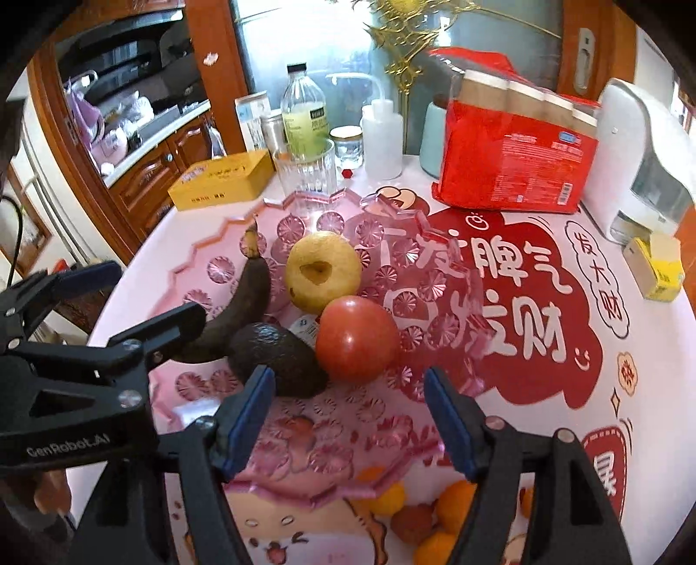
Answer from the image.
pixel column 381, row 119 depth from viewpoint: 316 millimeters
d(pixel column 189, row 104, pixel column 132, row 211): 938 millimeters
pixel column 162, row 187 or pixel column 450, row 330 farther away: pixel column 162, row 187
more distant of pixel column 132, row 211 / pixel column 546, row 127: pixel column 132, row 211
